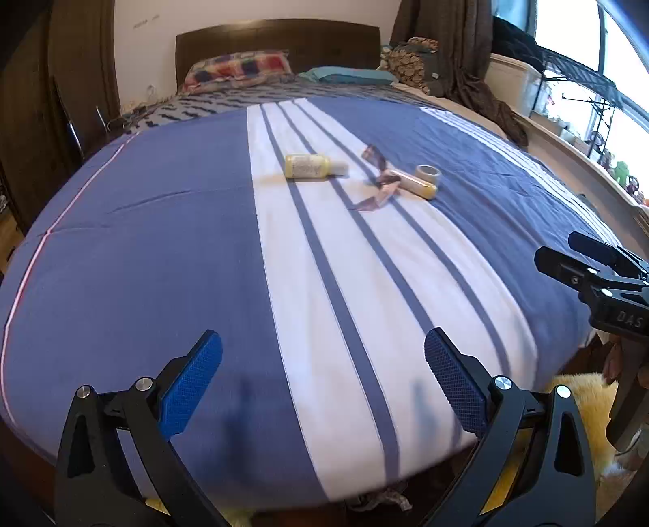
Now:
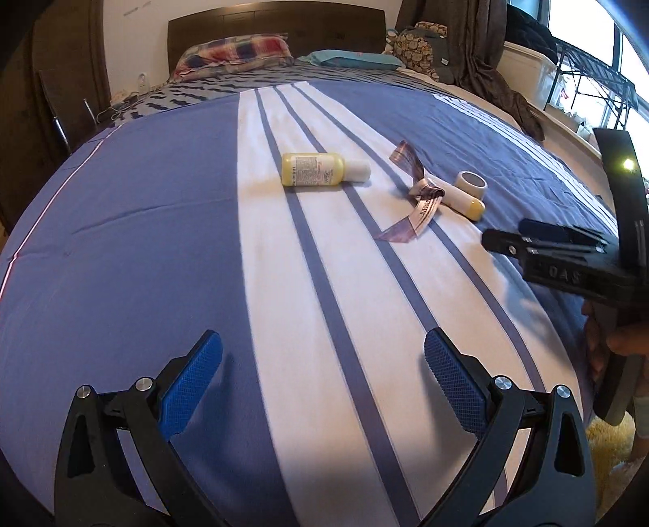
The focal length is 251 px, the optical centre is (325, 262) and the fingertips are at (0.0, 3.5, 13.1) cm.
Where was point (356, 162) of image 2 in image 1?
[338, 161]
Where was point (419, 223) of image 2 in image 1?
[381, 199]
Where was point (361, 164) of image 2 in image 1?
[342, 163]
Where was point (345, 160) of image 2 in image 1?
[330, 160]
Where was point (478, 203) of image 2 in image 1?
[430, 186]
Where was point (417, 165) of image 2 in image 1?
[381, 160]
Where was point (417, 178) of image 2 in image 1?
[381, 169]
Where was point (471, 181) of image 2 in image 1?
[427, 171]
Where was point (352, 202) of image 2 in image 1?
[335, 188]
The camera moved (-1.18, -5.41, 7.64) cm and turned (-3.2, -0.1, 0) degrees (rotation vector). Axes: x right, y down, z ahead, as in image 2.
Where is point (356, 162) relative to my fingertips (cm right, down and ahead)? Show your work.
Same point in image 1: (338, 161)
Lens distortion: too large to triangulate
Estimated depth ≈ 21.6 cm
Right of the camera ≈ 2.9 cm
Down from the camera ≈ -9.1 cm
Offset = (right, down, depth) - fingertips = (2.9, -9.1, 21.6) - (0.0, 3.5, 13.1) = (2.9, -12.6, 8.5) cm
If I closed now, would that point be between the fingertips? no
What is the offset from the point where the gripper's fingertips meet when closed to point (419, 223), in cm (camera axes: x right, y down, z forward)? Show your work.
Same point in image 1: (381, 199)
Lens distortion: small
Corrected for the turn = (381, 199) rotated by (3.2, 0.1, 0) degrees = (382, 184)
Parallax in y = 184 - 223 = -39 px
Pixels from centre = 184 - 262 = -78 px
Depth = (focal length × move down - pixels from centre × move ahead) / parallax = (251 × (-5.41) - (-78) × 7.64) / (-39) = (-1357.91 - (-595.92)) / (-39) = -761.99 / (-39) = 19.5 cm
Right of the camera ≈ 7.8 cm
Down from the camera ≈ -3.2 cm
Offset = (right, down, depth) - fingertips = (7.8, -3.2, 19.5) - (0.0, 3.5, 13.1) = (7.8, -6.7, 6.4) cm
If I closed now, would that point be between the fingertips? no
